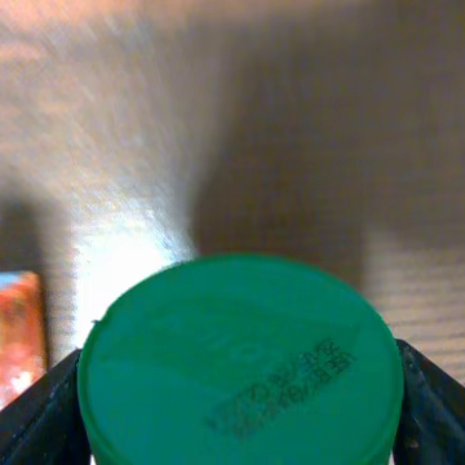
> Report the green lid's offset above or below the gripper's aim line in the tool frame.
Up 1.6 cm
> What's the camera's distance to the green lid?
7.5 cm
